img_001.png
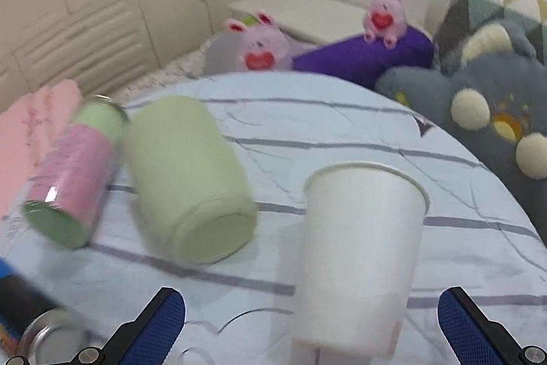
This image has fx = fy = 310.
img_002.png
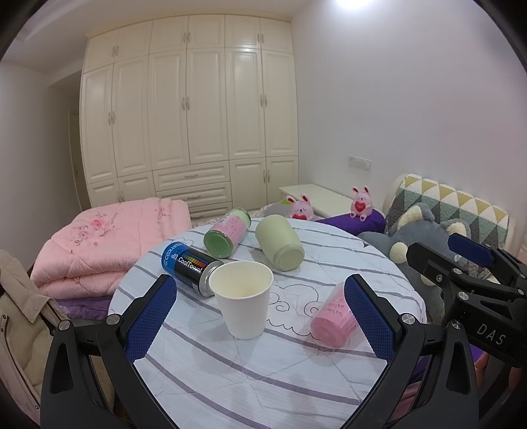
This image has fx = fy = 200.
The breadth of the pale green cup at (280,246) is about 7.2 cm.
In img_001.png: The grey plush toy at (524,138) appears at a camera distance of 50.4 cm.
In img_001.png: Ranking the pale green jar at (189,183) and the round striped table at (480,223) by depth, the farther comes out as the round striped table.
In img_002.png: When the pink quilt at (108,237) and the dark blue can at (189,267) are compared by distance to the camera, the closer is the dark blue can.
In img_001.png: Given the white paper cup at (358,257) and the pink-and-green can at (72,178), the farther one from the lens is the pink-and-green can.
